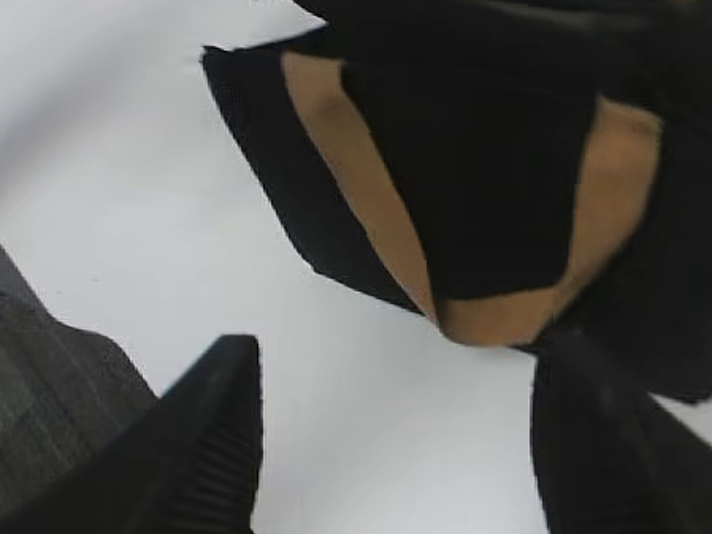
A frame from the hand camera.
Range to the bag at <528, 149>?
Answer: 0.306 m
Depth check: is pixel <641, 164> in front of pixel <459, 339> from the camera's point of view?
Answer: yep
Guess how far pixel <690, 526> is from the lens.
Answer: 0.070 m
Now find how far pixel <641, 164> is from the bag at <528, 149>.
Answer: 0.044 m
